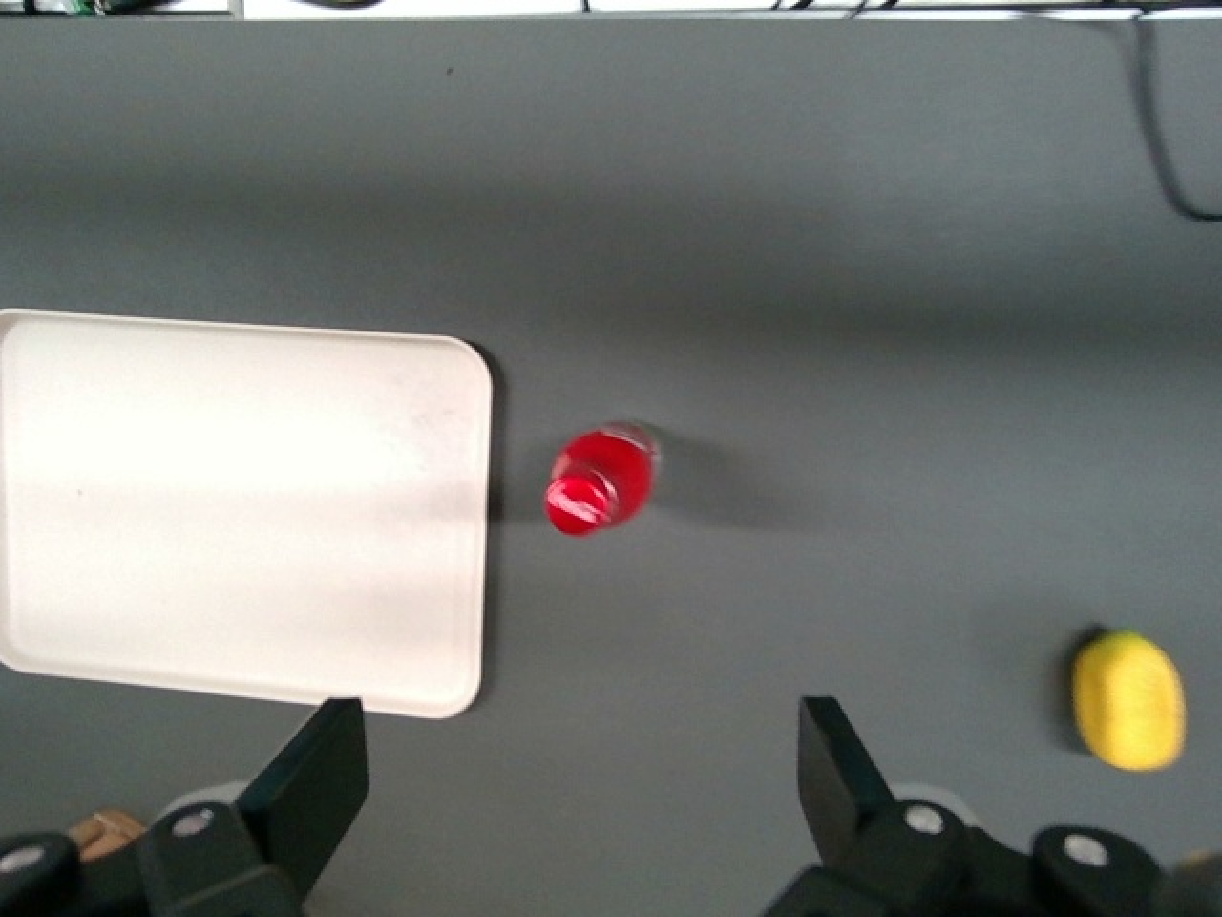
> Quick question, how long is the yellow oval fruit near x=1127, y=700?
0.083 m
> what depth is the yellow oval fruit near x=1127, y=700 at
0.444 m
